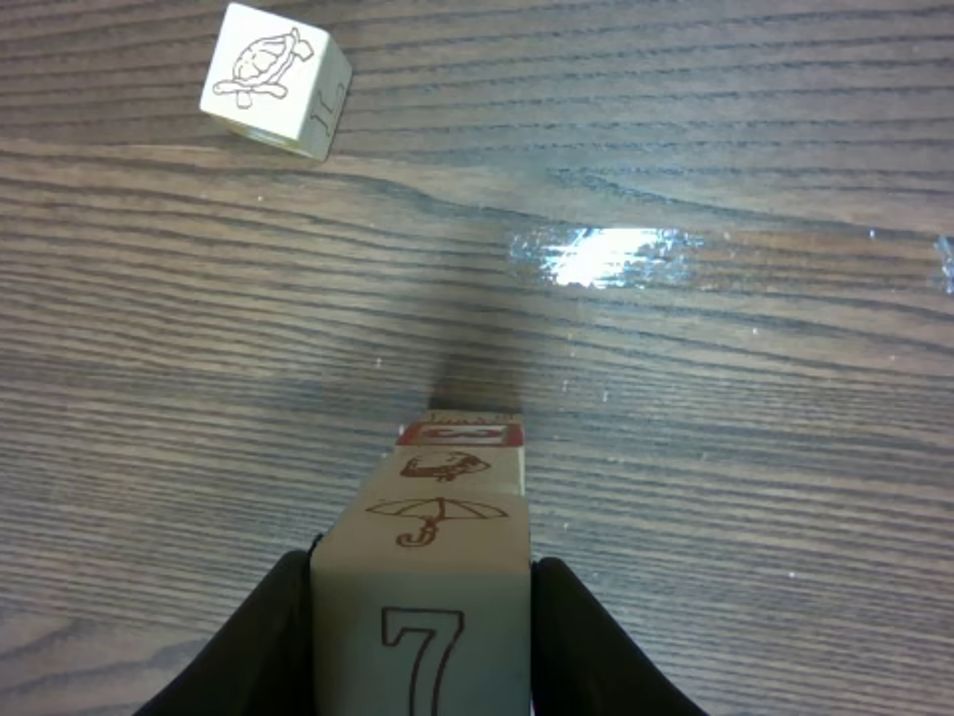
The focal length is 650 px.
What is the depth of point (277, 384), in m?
0.21
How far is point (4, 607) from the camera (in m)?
0.23
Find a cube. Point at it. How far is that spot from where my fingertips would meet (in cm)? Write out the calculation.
Where the fingertips would meet: pixel (442, 592), depth ≈ 9.5 cm
Cube: pixel (279, 78), depth ≈ 17.5 cm
Ahead = object depth − fingertip depth = 17.5 − 9.5 = 8.0 cm
Right of the fingertips ≈ -4.5 cm
Down from the fingertips ≈ -11.1 cm
Distance = √(ahead² + right² + down²) = √(8.0² + (-4.5)² + (-11.1)²) = 14.4 cm
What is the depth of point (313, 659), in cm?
6.5
